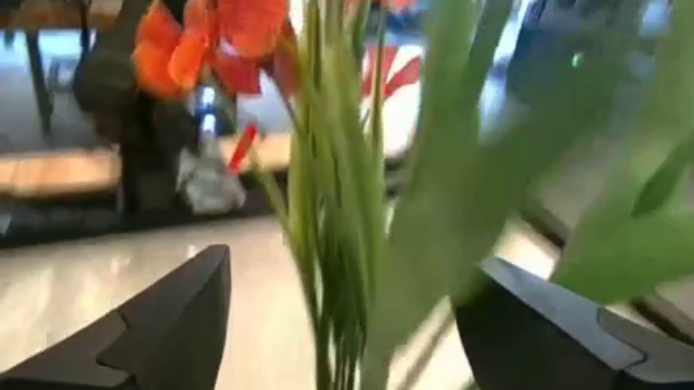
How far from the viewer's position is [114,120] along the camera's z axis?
39.2cm

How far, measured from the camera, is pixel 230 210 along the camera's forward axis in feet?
1.602

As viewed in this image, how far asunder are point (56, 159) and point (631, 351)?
612mm

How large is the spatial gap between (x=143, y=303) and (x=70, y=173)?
1.724ft

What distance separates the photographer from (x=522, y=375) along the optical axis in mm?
82

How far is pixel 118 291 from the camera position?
393mm

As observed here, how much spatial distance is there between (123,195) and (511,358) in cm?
43.1

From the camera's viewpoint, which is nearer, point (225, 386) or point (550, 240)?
point (225, 386)

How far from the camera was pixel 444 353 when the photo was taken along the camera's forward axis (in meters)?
0.386

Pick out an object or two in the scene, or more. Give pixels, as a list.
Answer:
- green stems (331,221)

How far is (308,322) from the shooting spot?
39.3 centimetres

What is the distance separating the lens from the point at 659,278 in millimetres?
122

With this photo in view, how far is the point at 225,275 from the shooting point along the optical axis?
94 mm

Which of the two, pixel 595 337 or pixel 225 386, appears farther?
pixel 225 386

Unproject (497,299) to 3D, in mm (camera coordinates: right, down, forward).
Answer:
(25, 18, 88)

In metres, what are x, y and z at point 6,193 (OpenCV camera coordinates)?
(-0.319, -0.001, 0.444)

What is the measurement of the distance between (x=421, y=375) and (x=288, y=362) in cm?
9.5

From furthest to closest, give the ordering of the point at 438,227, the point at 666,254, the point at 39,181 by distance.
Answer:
1. the point at 39,181
2. the point at 666,254
3. the point at 438,227
